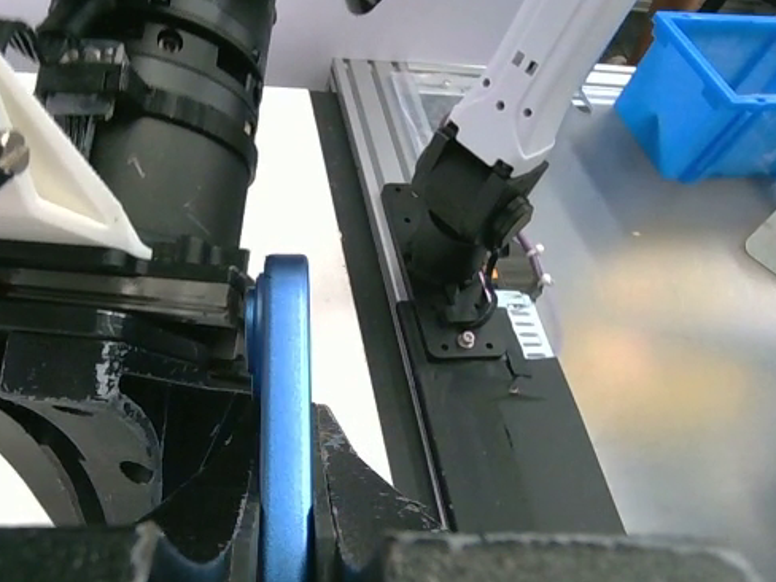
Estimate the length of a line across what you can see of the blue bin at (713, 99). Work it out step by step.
Actual size ≈ 17.8 cm
Edges: (709, 15), (709, 177)
Apparent size = 177 − 15 = 162 px
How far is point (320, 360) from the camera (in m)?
0.49
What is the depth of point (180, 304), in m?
0.12
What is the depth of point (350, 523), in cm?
7.9
